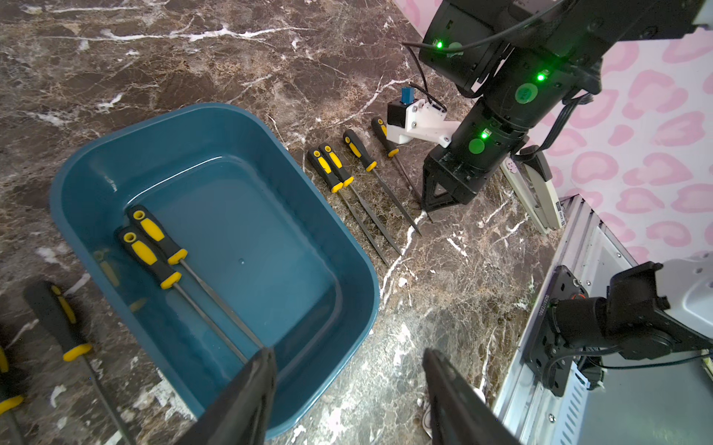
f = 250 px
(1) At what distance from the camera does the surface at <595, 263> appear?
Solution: 50 cm
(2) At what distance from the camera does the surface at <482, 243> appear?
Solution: 40 cm
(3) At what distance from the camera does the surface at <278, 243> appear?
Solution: 27 cm
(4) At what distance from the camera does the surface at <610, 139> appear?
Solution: 49 cm
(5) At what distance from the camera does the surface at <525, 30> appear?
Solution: 18 cm
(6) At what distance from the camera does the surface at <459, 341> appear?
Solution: 33 cm
